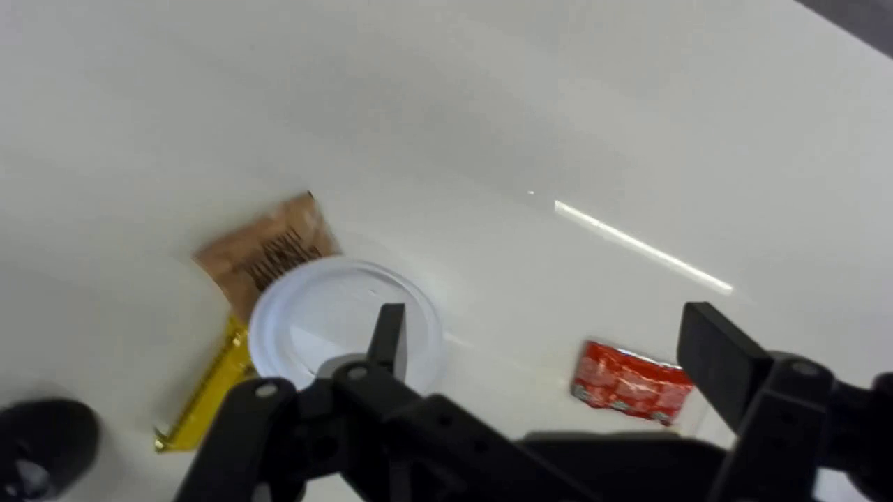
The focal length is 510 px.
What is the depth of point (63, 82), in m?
0.23
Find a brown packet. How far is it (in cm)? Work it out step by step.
Location: (287, 239)
Opposite edges: (221, 288), (321, 214)
Size in pixels = √((321 - 221)² + (288 - 214)²) = 124 px
True size ≈ 6.0 cm
Depth = focal length × true size / size in pixels = 510 × 6.0 / 124 = 24.7 cm
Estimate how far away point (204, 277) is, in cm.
25.9
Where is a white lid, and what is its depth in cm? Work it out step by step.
Location: (314, 316)
Opposite edges: (250, 321), (440, 326)
Size in pixels = √((440 - 250)² + (326 - 321)²) = 190 px
True size ≈ 9.2 cm
Depth = focal length × true size / size in pixels = 510 × 9.2 / 190 = 24.7 cm
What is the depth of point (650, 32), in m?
0.23
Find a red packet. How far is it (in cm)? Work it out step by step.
Location: (624, 382)
Opposite edges: (577, 369), (684, 400)
Size in pixels = √((684 - 577)² + (400 - 369)²) = 111 px
True size ≈ 5.9 cm
Depth = focal length × true size / size in pixels = 510 × 5.9 / 111 = 27.1 cm
